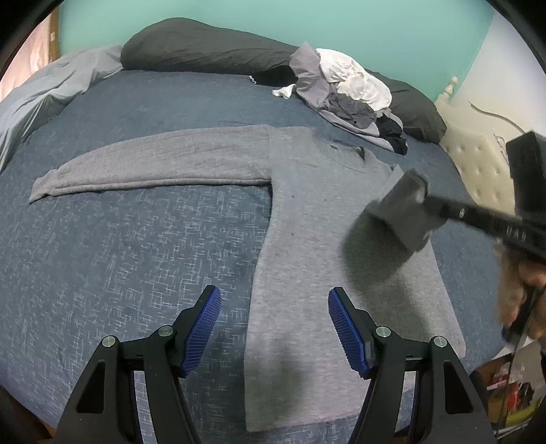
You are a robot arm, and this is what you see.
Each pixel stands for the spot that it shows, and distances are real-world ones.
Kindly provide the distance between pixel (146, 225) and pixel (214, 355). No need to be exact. approx 8 inches
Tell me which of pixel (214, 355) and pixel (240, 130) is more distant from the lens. Pixel (240, 130), by depth.
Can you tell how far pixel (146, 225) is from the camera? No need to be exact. Looks like 10 inches.
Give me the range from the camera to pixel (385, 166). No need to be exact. Maybe 21 inches.
